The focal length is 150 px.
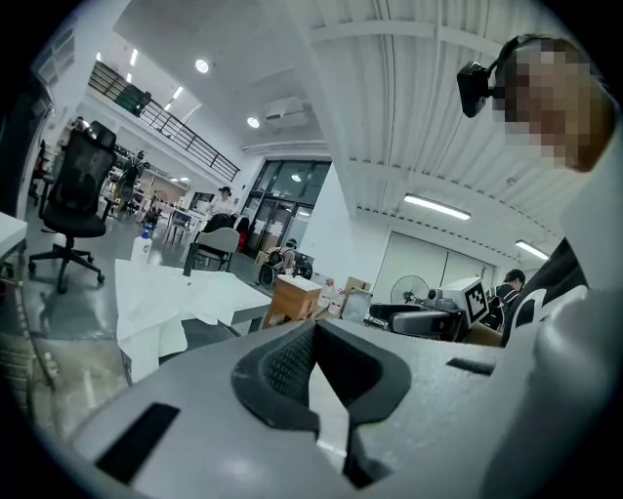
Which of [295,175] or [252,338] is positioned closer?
[252,338]

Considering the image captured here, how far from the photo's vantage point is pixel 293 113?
3.938 metres

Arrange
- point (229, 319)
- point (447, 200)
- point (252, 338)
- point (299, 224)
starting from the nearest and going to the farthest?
point (252, 338), point (229, 319), point (447, 200), point (299, 224)

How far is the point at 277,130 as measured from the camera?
4.926 m

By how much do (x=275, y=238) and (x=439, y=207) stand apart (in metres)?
4.730

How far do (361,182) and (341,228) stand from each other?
1.620 metres

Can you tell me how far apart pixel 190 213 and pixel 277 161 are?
16.635 ft

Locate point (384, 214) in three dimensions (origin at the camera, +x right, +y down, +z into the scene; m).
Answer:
(2.028, -0.977, 3.811)

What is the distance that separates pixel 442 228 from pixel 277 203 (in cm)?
541.2

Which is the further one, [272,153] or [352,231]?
[272,153]

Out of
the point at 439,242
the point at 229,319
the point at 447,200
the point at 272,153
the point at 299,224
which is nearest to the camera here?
the point at 229,319

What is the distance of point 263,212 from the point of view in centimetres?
564.1

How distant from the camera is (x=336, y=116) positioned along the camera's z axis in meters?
1.372

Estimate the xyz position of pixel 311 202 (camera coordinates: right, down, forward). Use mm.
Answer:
(-18, -1634, 4993)

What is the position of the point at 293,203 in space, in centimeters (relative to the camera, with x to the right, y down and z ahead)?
(-66.4, -168.5, 525.1)

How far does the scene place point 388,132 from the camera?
1.424 m

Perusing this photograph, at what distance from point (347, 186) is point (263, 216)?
3844 millimetres

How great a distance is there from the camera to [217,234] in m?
1.435

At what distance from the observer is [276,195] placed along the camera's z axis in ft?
18.069

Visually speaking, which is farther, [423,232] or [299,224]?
[299,224]

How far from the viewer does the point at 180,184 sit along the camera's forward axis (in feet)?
14.761

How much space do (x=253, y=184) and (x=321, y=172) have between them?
3.104 metres

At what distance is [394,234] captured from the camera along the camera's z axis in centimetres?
367.9
